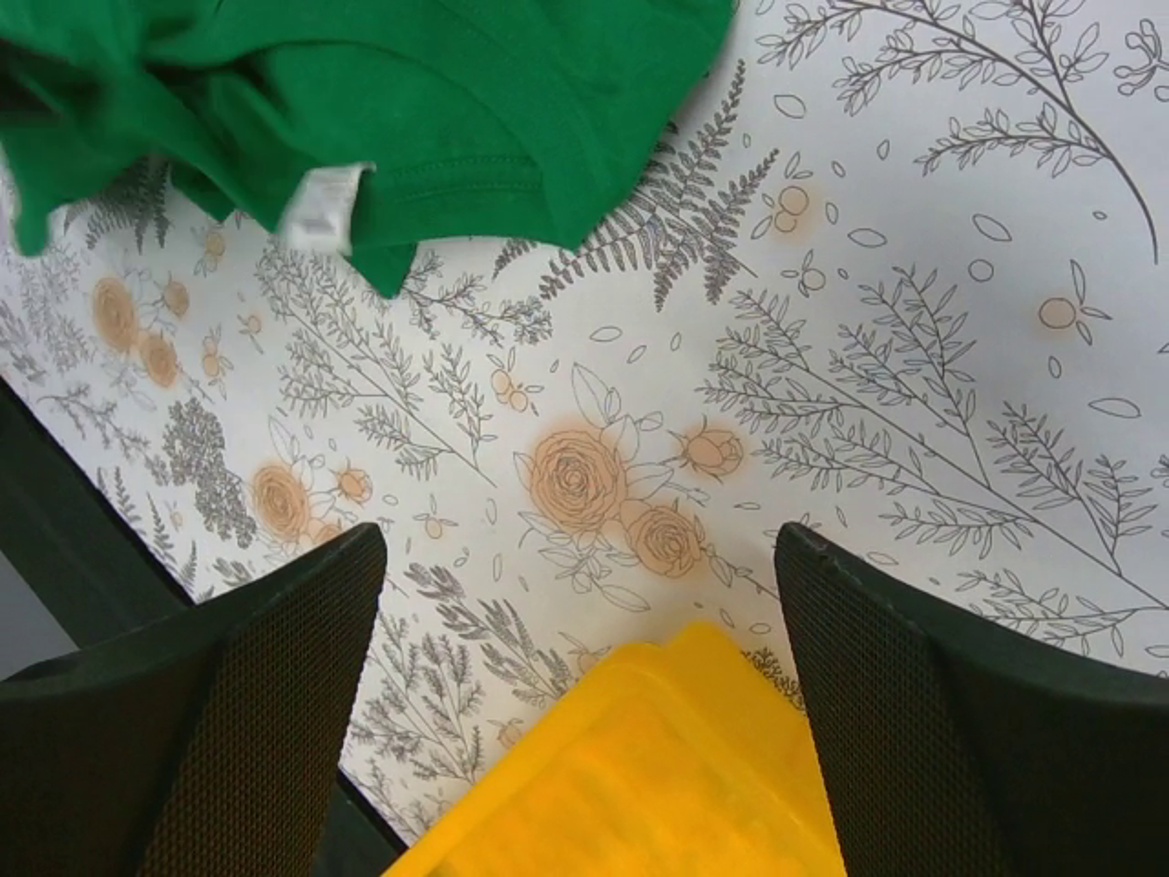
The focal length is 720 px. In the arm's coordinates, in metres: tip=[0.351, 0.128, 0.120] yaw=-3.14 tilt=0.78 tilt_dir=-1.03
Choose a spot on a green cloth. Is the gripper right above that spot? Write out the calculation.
Green cloth: at (508, 117)
Going straight down, the gripper lands at: (728, 441)
Offset right in the picture: about -0.072 m
Offset up in the picture: about 0.105 m
Picture right, in the arm's axes = (cos(yaw), sin(yaw)) = (cos(-3.14), sin(-3.14)) = (-1.000, -0.002)
Picture up, in the arm's axes = (-sin(yaw), cos(yaw)) = (0.002, -1.000)
Move = offset right * picture right + offset up * picture up = -0.072 * (-1.000, -0.002) + 0.105 * (0.002, -1.000) = (0.072, -0.105) m
New position = tip + move = (0.351, 0.128) + (0.072, -0.105) = (0.423, 0.023) m
Distance to move = sqrt(0.072^2 + (-0.105)^2) = 0.127 m
Lined up (within 0.02 m)? 0.127 >= 0.02, so no
